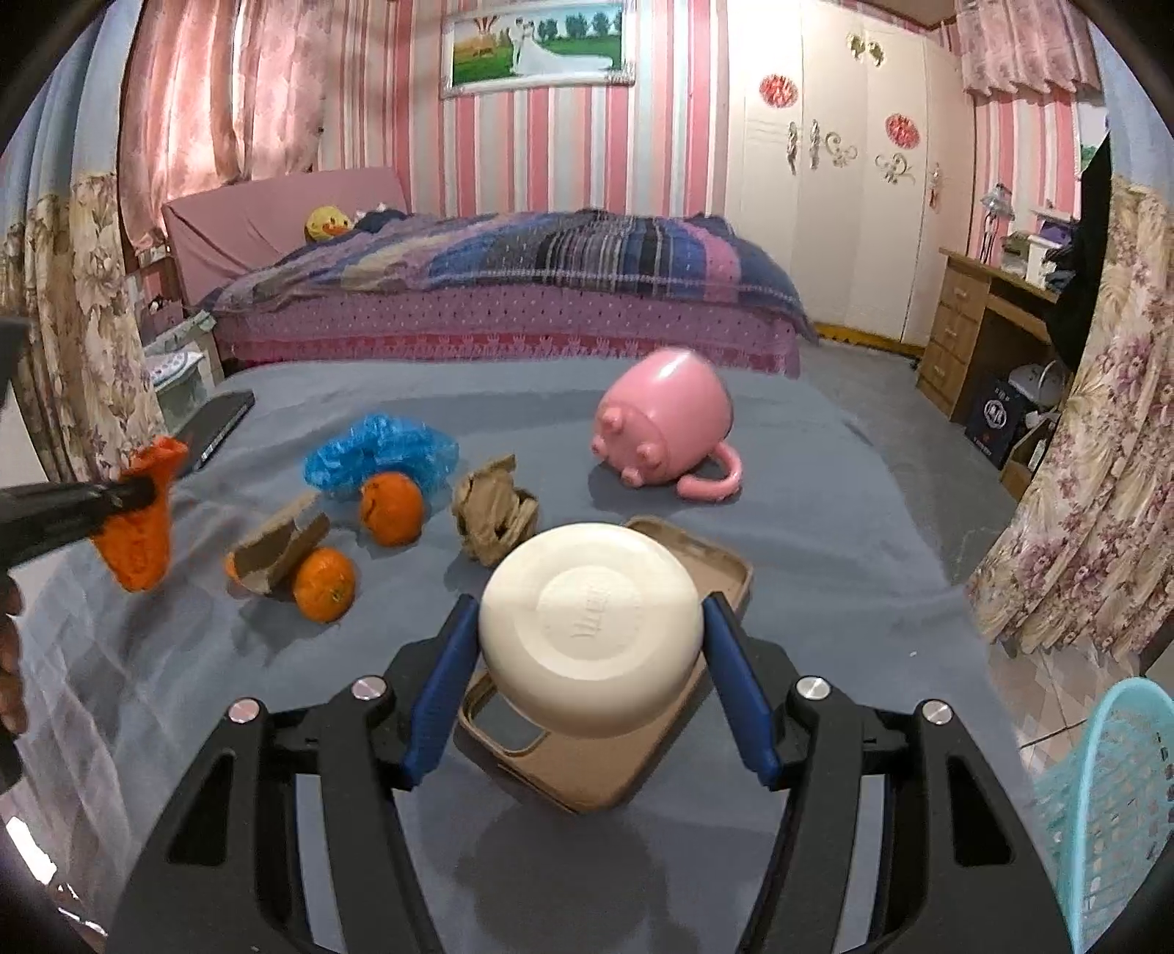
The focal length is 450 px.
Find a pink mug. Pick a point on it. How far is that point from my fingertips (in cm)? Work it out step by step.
Where the fingertips would meet: at (591, 606), depth ≈ 12.9 cm
Pink mug: at (666, 415), depth ≈ 26.3 cm
Forward = object depth - fingertip depth = 26.3 - 12.9 = 13.4 cm
Right of the fingertips ≈ 4.5 cm
Down from the fingertips ≈ -7.6 cm
Distance = √(forward² + right² + down²) = √(13.4² + 4.5² + (-7.6)²) = 16.0 cm
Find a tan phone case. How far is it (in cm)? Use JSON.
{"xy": [577, 773], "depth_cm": 14.5}
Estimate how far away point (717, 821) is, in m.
0.128
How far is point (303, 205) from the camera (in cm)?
174.9
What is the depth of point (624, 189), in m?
2.516
